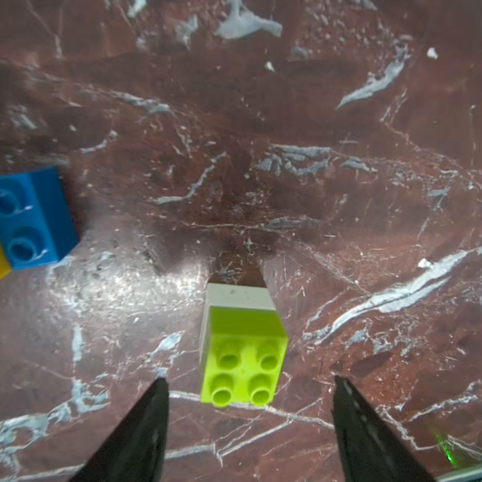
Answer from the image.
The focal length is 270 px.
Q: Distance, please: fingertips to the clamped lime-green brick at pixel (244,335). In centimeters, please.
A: 1.9 centimeters.
